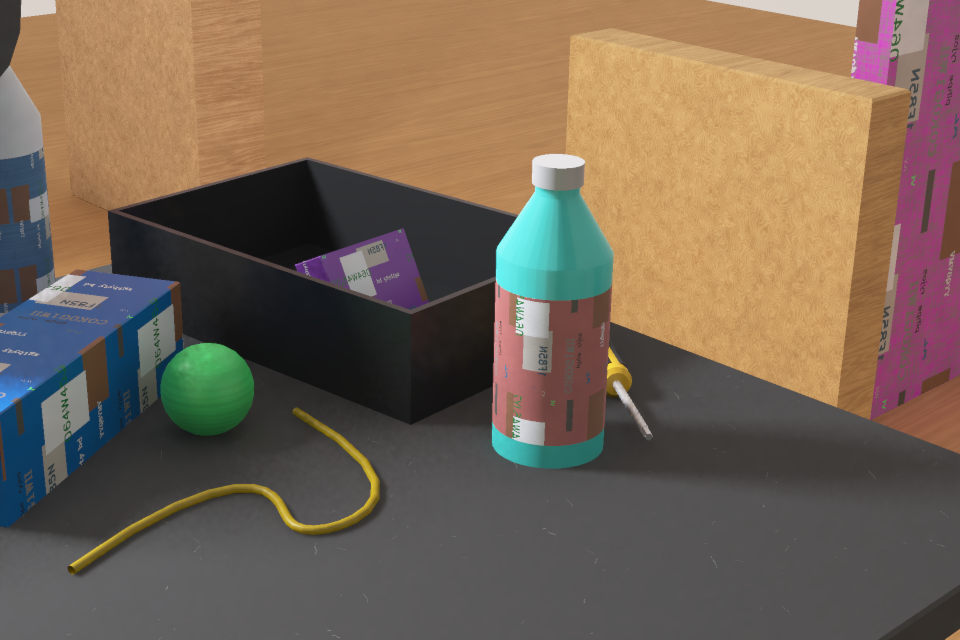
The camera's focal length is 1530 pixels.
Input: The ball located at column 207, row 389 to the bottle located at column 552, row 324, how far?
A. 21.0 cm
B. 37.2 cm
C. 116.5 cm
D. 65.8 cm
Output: A. 21.0 cm
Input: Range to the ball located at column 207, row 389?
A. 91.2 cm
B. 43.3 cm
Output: A. 91.2 cm
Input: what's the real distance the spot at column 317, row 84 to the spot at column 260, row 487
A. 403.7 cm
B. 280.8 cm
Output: A. 403.7 cm
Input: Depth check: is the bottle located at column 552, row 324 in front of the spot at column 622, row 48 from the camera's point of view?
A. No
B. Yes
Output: B. Yes
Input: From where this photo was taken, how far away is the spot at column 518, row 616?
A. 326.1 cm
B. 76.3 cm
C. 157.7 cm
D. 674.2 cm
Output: B. 76.3 cm
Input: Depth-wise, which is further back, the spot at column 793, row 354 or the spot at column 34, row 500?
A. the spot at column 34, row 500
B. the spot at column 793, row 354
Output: B. the spot at column 793, row 354
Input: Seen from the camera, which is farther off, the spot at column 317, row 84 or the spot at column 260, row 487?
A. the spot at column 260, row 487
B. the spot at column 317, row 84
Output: B. the spot at column 317, row 84
